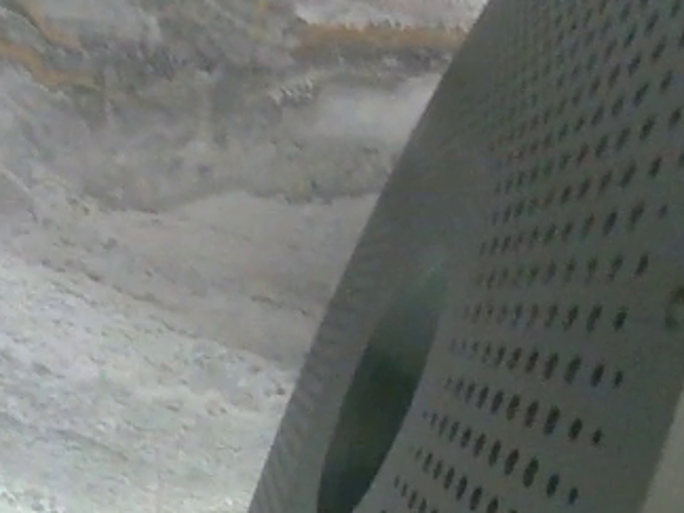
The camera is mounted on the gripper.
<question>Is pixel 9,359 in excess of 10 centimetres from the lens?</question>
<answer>Yes.</answer>
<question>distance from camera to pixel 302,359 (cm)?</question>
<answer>25.0 centimetres.</answer>
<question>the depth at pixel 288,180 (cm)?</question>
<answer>24.2 centimetres.</answer>
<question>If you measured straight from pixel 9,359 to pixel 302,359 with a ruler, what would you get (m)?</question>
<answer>0.086 metres.</answer>
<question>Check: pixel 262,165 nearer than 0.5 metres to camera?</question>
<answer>Yes.</answer>
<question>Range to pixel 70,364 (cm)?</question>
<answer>24.8 centimetres.</answer>
